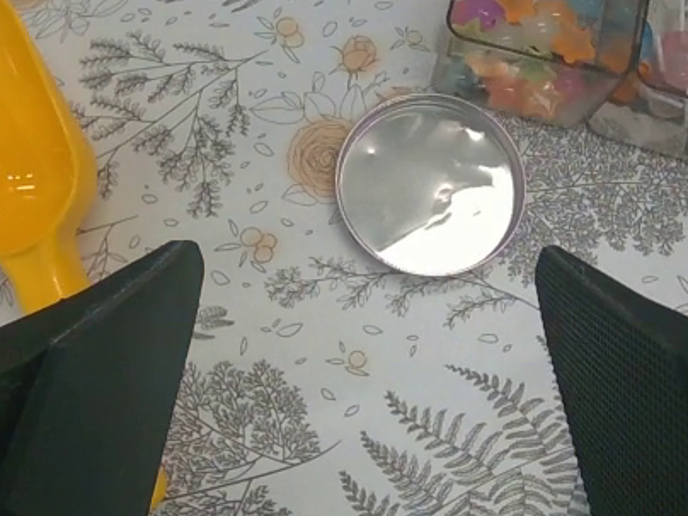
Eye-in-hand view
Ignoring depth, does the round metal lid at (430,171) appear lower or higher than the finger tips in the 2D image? The round metal lid at (430,171) is higher in the 2D image.
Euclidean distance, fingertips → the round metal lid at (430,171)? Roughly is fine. Close to 17 centimetres.
